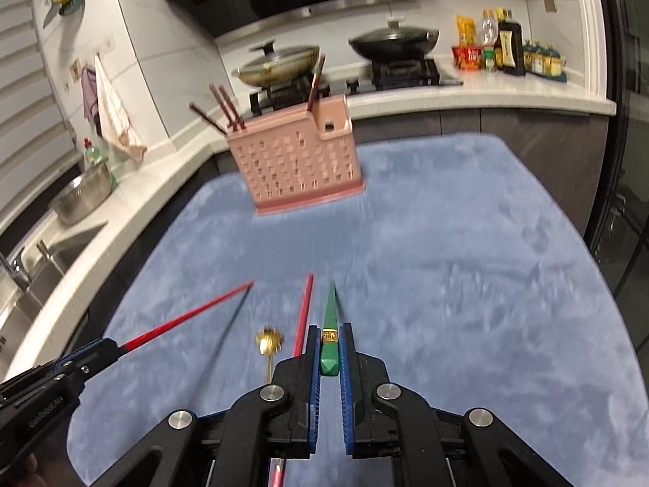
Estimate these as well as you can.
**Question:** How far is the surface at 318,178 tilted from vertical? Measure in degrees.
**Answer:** ~0 deg.

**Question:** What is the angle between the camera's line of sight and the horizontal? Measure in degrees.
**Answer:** ~38 deg.

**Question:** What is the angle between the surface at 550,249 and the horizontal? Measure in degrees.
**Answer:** ~0 deg.

